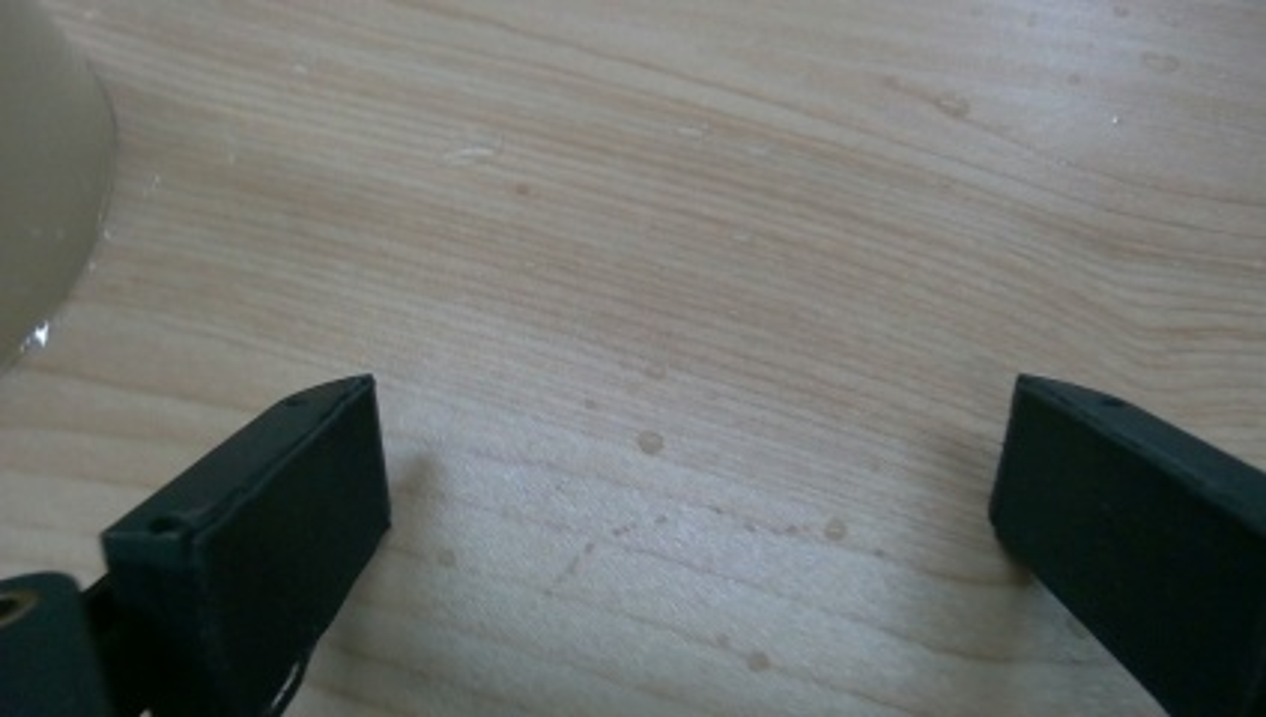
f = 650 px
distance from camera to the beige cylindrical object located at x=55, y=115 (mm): 114
